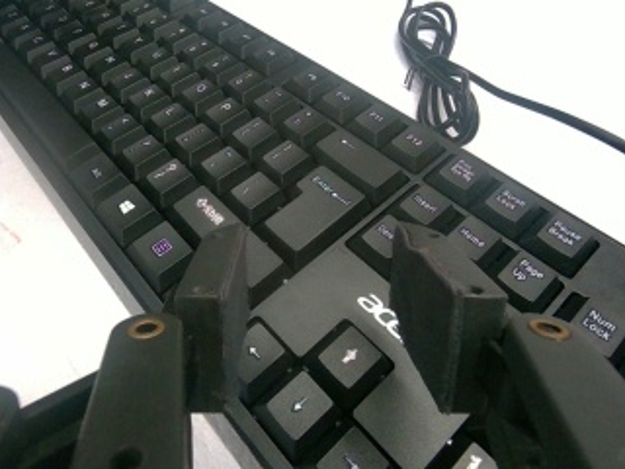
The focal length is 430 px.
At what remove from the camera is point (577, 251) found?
5.43 inches

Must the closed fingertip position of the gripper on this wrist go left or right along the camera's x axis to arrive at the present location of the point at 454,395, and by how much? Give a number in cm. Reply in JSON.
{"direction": "right", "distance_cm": 2.4}

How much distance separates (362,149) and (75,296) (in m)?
0.119

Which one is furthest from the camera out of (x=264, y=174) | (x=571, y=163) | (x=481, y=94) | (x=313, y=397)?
(x=481, y=94)

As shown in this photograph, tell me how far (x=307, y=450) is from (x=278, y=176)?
3.57 inches

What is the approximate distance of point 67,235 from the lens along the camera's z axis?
16.4 centimetres

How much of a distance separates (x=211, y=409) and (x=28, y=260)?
126mm

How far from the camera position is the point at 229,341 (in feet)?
0.248

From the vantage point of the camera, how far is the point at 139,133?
0.170 meters

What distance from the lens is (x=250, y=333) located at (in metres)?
0.122

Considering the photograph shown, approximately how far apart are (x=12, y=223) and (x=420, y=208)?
162 mm

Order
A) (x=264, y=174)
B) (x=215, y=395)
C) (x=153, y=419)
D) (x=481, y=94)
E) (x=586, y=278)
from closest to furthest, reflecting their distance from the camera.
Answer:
(x=153, y=419), (x=215, y=395), (x=586, y=278), (x=264, y=174), (x=481, y=94)

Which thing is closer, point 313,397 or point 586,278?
point 313,397

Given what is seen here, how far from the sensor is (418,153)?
16.1 cm

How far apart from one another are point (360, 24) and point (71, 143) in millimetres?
182

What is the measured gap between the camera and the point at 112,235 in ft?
0.476

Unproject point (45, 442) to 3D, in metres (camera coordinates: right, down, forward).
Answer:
(-0.038, 0.030, 0.058)

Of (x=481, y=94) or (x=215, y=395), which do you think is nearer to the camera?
(x=215, y=395)

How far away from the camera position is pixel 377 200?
5.99 inches

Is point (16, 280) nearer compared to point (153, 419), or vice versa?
point (153, 419)

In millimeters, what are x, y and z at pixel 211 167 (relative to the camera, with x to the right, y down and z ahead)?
(-38, -25, 157)

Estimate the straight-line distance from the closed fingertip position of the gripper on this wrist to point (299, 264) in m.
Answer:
0.026

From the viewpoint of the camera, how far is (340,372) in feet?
0.380

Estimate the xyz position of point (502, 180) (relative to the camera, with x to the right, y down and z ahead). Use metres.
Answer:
(0.068, -0.019, 0.156)

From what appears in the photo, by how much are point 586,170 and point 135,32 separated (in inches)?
8.90

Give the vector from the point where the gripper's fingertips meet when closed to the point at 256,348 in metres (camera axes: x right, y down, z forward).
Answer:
(-0.017, 0.026, 0.007)

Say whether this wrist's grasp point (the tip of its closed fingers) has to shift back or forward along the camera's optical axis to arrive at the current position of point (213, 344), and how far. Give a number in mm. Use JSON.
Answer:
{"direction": "back", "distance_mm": 41}
